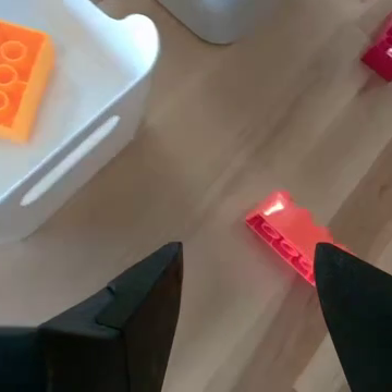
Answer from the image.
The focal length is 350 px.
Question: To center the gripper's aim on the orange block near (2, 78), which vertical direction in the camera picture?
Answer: up

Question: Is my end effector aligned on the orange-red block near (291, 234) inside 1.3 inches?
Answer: no

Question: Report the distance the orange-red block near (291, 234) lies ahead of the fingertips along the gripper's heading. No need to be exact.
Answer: 4 inches

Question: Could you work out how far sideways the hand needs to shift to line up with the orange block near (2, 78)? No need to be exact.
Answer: left: 5 inches

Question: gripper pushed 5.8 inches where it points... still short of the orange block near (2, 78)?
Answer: no

